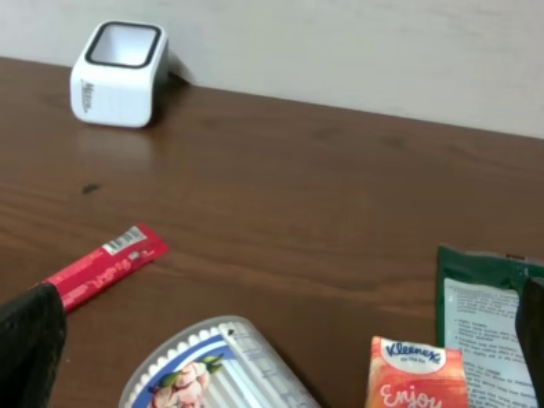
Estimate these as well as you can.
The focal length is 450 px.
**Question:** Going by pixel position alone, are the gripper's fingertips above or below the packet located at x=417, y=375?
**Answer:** above

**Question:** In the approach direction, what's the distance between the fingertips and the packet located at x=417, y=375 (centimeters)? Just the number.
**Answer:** 9.7

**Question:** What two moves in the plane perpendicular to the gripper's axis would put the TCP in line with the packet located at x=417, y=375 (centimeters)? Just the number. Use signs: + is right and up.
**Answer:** 7.1, -13.3

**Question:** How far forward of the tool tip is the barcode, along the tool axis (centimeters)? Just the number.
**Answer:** 21.1

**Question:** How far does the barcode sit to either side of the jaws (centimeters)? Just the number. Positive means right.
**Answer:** -11.6

